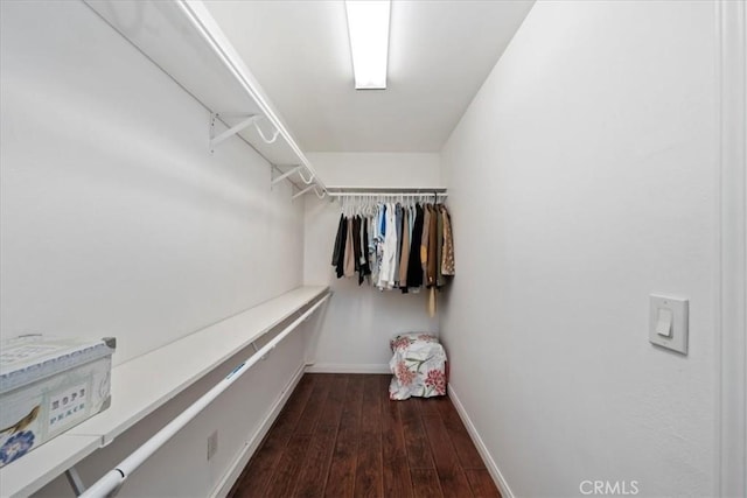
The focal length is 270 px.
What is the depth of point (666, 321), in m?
0.619
